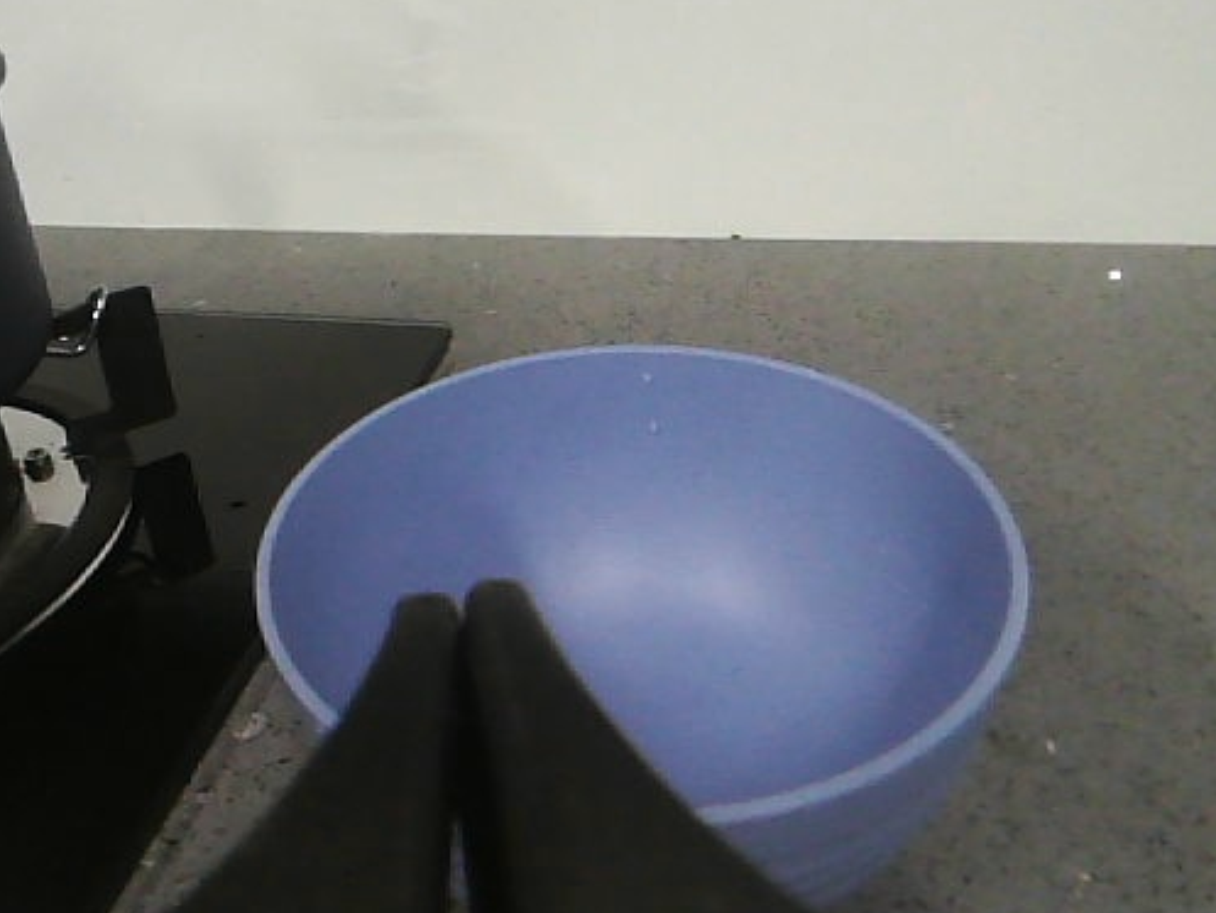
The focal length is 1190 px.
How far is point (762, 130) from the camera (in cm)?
51.0
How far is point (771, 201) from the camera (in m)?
0.524
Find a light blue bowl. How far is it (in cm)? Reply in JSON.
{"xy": [781, 578], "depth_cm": 30.1}
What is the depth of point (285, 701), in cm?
31.1
